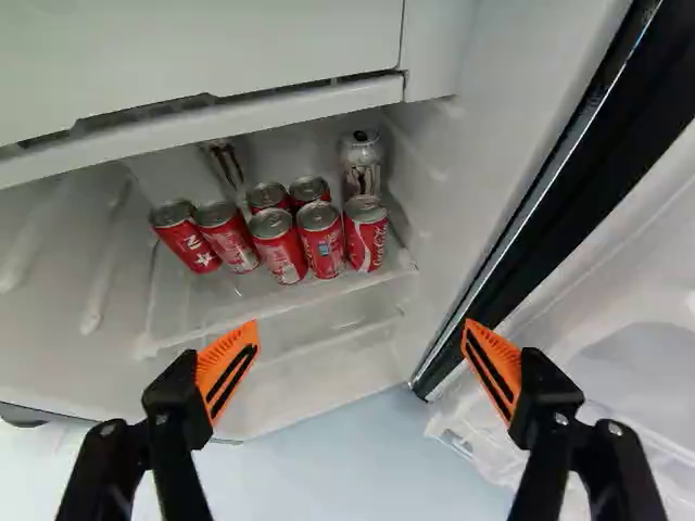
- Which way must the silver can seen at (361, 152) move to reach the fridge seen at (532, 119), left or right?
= right
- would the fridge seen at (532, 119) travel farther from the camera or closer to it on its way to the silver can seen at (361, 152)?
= farther
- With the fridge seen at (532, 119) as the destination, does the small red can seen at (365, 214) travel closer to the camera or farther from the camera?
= closer
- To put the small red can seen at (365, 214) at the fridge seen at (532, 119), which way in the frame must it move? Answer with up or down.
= up
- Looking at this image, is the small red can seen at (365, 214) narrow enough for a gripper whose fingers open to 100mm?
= yes
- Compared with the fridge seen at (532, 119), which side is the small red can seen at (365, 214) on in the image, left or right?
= left
